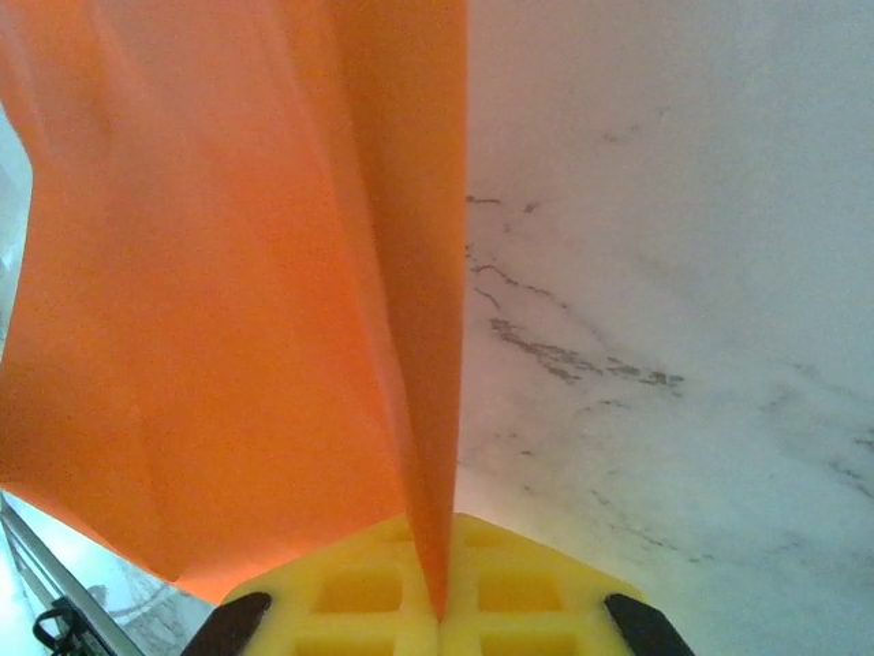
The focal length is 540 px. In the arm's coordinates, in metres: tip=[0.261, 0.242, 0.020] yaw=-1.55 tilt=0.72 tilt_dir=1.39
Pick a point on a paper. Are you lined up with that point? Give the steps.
Paper: pixel (247, 302)
Going straight down, the gripper lands at: (472, 515)
Gap right in the image ≈ -0.055 m
Gap up in the image ≈ 0.034 m
Image right, in the arm's axes = (cos(yaw), sin(yaw)) = (cos(-1.55), sin(-1.55)) = (0.021, -1.000)
Image up, in the arm's axes = (-sin(yaw), cos(yaw)) = (1.000, 0.021)
Move = gap right × image right + gap up × image up = -0.055 × (0.021, -1.000) + 0.034 × (1.000, 0.021) = (0.033, 0.056) m
New position = tip + move = (0.261, 0.242) + (0.033, 0.056) = (0.294, 0.298) m
Distance to move = √(0.033² + 0.056²) = 0.065 m
Lined up (within 0.02 m)? 0.065 ≥ 0.02, so no
